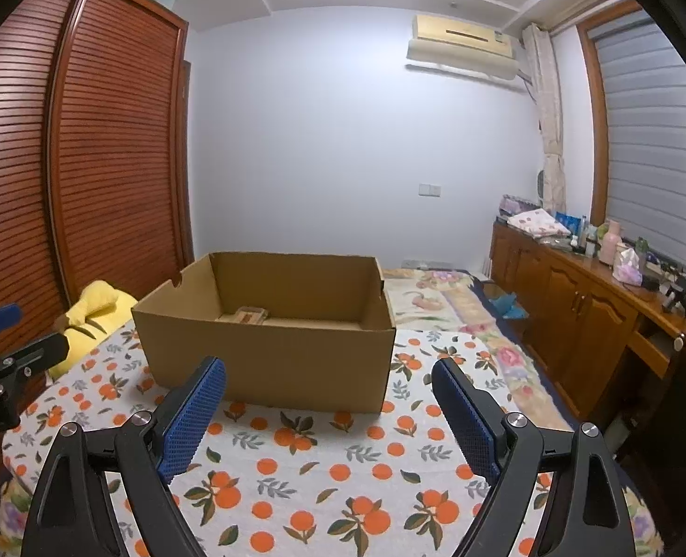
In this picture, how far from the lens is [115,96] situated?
2.087ft

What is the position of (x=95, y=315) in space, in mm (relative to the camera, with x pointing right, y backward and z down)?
(-659, -553, 99)

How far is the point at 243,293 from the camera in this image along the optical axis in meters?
0.512

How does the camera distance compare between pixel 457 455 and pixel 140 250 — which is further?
pixel 140 250

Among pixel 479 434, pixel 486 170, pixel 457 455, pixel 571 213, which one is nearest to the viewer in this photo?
pixel 479 434

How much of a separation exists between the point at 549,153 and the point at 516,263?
0.862 m

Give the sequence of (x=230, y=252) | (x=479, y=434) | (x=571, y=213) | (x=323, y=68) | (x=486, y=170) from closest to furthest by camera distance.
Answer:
(x=479, y=434) < (x=230, y=252) < (x=571, y=213) < (x=323, y=68) < (x=486, y=170)

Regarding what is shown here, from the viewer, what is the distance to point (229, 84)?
1805 mm

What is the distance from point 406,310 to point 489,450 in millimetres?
1130

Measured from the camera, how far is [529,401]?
644 millimetres

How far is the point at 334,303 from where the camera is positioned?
0.515m

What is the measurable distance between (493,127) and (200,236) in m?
2.631

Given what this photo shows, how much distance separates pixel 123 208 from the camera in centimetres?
83.8

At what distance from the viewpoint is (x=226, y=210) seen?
2.195m

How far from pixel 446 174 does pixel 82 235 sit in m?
2.245

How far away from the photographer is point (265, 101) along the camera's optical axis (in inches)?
73.45

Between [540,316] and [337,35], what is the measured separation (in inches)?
96.25

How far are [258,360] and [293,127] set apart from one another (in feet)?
6.838

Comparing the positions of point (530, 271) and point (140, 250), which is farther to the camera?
point (530, 271)

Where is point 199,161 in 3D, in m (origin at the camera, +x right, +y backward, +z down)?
(-1.190, -2.048, -0.984)

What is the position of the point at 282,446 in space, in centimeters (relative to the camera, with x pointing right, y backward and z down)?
(-6.2, -26.6, 18.0)

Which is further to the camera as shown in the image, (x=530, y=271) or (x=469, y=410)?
(x=530, y=271)

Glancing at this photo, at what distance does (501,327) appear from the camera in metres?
1.043
